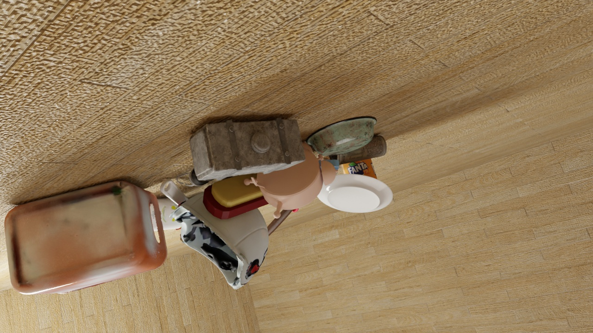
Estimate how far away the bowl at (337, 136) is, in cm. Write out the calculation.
Opposite edges: (307, 143), (376, 120)
Actual size across the line of sight ≈ 15.7 cm
Size in the image = √((376 − 307)² + (143 − 120)²) = 73 px
Focal length ≈ 430 px
Depth = focal length × actual size / size in the image = 430 × 15.7 / 73 = 92.5 cm
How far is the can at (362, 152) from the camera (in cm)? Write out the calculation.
Opposite edges: (339, 164), (386, 142)
Actual size across the line of sight ≈ 12.5 cm
Size in the image = √((386 − 339)² + (164 − 142)²) = 52 px
Depth = focal length × actual size / size in the image = 430 × 12.5 / 52 = 103.4 cm
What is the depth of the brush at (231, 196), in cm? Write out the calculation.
Opposite edges: (205, 207), (258, 187)
Actual size across the line of sight ≈ 12.1 cm
Size in the image = √((258 − 205)² + (207 − 187)²) = 57 px
Depth = focal length × actual size / size in the image = 430 × 12.1 / 57 = 91.3 cm
